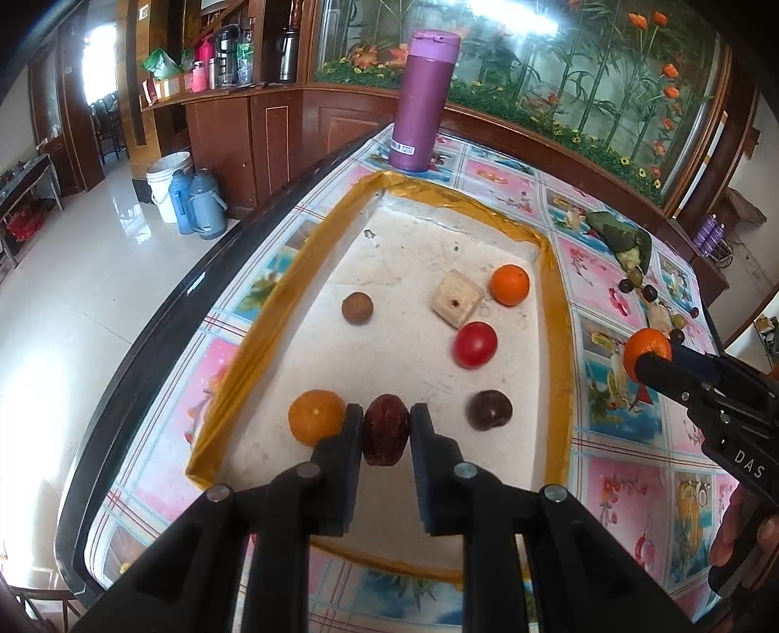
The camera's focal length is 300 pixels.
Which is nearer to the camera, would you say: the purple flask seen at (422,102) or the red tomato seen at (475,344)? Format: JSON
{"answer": "red tomato"}
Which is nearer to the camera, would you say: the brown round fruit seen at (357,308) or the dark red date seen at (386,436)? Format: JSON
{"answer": "dark red date"}
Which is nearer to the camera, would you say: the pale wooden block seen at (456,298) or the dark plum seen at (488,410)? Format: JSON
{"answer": "dark plum"}
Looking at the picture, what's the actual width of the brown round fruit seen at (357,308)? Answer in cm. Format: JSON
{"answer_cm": 2}
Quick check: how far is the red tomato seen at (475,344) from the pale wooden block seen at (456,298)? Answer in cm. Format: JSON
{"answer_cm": 4}
